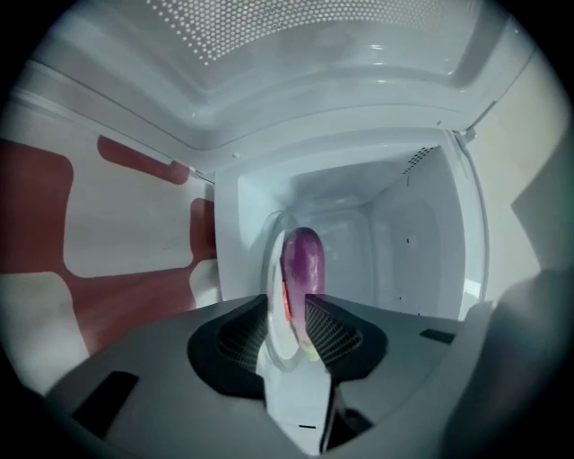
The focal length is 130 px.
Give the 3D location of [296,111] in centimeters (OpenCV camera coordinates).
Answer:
(0.5, -6.8, 6.5)

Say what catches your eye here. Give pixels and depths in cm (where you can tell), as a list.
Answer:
- perforated door [268,54]
- glass turntable [268,261]
- microwave [404,241]
- eggplant [303,261]: 13.4 cm

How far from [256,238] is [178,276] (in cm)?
7.7

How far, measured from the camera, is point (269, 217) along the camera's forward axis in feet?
0.522

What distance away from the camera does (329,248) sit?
33.1 centimetres

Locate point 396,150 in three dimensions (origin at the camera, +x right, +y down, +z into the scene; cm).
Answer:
(8.9, -6.3, 8.3)

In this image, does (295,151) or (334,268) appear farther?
(334,268)

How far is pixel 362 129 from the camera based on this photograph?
0.071 m

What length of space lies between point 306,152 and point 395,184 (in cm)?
15.5

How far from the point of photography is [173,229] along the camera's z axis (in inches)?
3.71

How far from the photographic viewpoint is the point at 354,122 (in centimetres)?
6.7

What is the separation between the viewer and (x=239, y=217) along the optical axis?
0.361 feet

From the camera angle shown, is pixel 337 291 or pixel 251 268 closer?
pixel 251 268

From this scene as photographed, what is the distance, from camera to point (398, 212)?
0.173m

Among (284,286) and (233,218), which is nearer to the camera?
(233,218)

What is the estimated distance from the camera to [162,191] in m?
0.086

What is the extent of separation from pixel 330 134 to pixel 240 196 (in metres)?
0.086

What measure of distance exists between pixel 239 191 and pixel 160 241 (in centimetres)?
7.6
